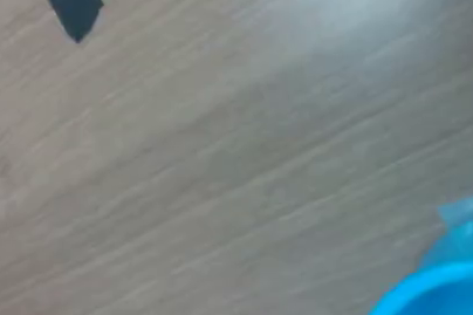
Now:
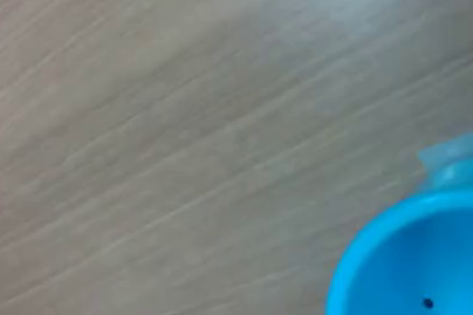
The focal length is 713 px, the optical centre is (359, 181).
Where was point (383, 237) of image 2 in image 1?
[413, 301]
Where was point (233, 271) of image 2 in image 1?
[259, 314]
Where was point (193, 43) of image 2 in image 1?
[227, 102]
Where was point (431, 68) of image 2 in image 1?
[453, 131]
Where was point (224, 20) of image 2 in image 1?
[256, 81]
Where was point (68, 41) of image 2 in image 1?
[106, 96]
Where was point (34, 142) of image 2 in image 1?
[70, 189]
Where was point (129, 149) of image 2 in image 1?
[162, 198]
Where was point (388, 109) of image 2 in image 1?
[411, 167]
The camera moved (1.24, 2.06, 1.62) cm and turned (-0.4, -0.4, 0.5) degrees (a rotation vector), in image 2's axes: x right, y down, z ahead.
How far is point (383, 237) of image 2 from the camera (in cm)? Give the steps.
In image 1: (413, 301)
Lens distortion: small
Corrected for the turn = (413, 301) rotated by (0.4, 0.4, -0.5) degrees = (419, 295)
Disparity in y = 295 - 237 = 58 px
Pixels from centre = 295 - 181 = 114 px
Depth = (focal length · move down - pixels from centre · move ahead) / disparity = (713 · 2.06 - 114 · 1.62) / 58 = (1468.78 - 184.68) / 58 = 1284.1 / 58 = 22.1 cm
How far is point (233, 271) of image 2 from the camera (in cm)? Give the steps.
In image 1: (259, 314)
Lens distortion: small
Corrected for the turn = (259, 314) rotated by (0.4, 0.4, -0.5) degrees = (265, 310)
Disparity in y = 310 - 271 = 39 px
Pixels from centre = 310 - 181 = 129 px
Depth = (focal length · move down - pixels from centre · move ahead) / disparity = (713 · 2.06 - 129 · 1.62) / 39 = (1468.78 - 208.98) / 39 = 1259.8 / 39 = 32.3 cm
